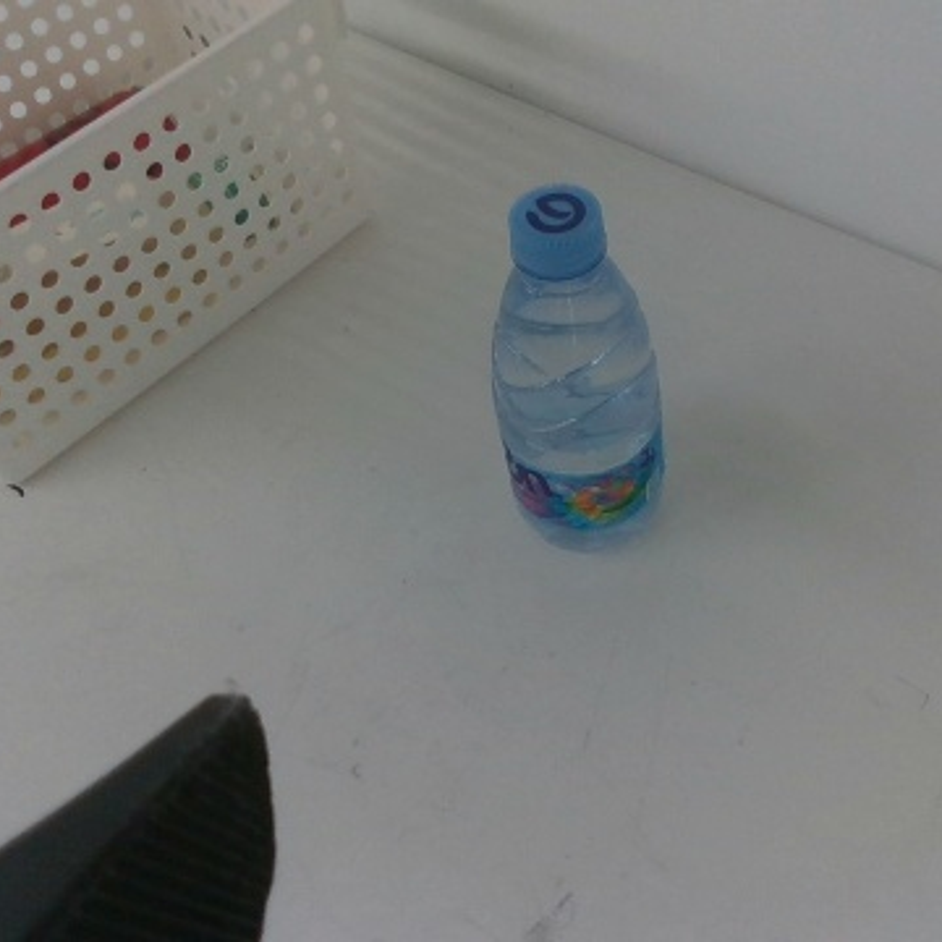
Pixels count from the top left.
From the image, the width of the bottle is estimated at 2.3 in.
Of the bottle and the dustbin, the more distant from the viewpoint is the dustbin.
